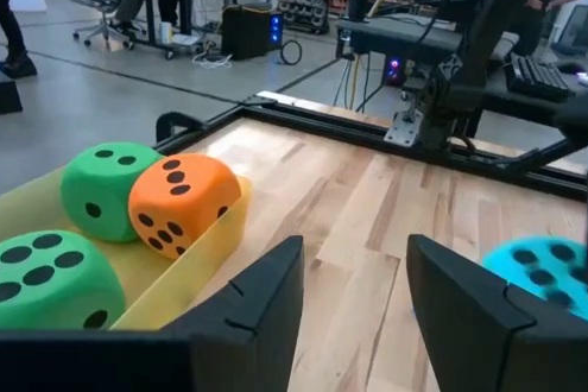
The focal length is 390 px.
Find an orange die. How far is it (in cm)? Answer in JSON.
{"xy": [187, 190], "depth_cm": 34.2}
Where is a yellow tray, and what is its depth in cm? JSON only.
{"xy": [163, 284], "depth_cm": 27.6}
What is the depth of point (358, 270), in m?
0.41
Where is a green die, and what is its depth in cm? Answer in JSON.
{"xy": [37, 283], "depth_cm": 23.8}
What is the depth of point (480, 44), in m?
0.55
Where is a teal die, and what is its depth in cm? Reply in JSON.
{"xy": [538, 263], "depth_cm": 26.0}
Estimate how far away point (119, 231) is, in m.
0.38
